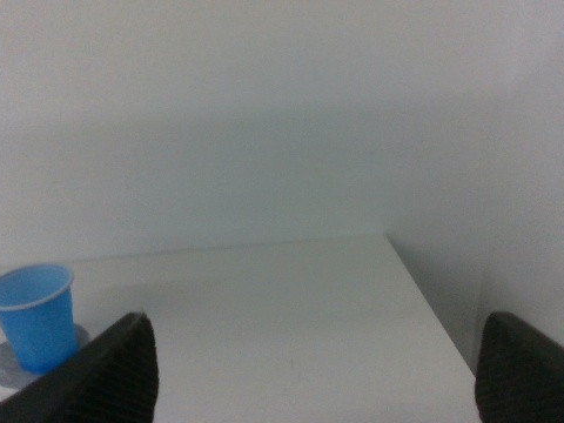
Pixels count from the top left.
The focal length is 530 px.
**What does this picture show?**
A blue cup on a grey disc stands at the left of a mostly bare white surface with pale grey walls behind and to the right, and two dark gripper fingers show at the bottom.

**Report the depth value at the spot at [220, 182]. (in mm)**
635

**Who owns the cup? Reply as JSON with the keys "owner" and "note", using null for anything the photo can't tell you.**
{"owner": null, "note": "The photo doesn't show who owns the cup."}

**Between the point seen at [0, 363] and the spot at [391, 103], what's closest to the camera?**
point seen at [0, 363]

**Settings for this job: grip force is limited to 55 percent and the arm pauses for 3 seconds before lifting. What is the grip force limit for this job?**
55 percent

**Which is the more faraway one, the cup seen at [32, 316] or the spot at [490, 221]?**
spot at [490, 221]

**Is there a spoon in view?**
No, there is no spoon in view.

